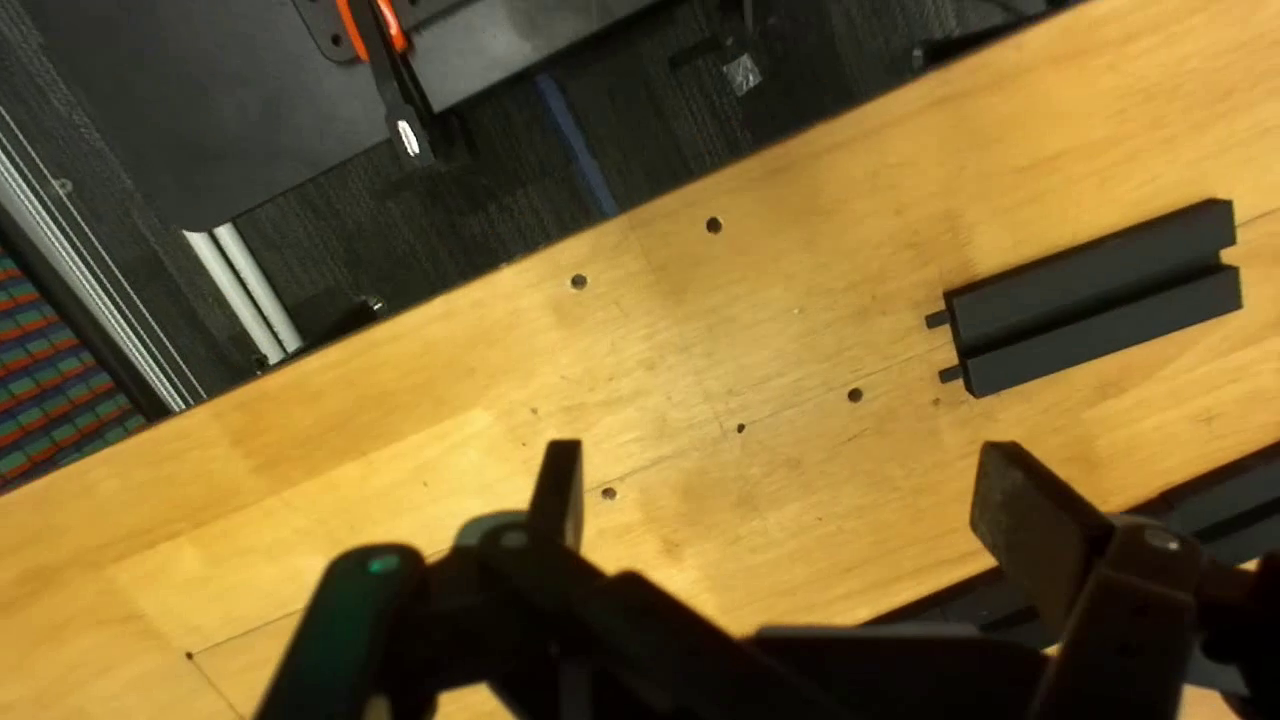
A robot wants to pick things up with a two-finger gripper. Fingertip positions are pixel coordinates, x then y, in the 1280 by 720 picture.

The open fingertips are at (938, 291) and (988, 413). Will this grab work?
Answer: No

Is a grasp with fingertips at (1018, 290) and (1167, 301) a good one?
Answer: No

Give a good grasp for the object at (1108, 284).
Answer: [[1073, 226], [1098, 365]]

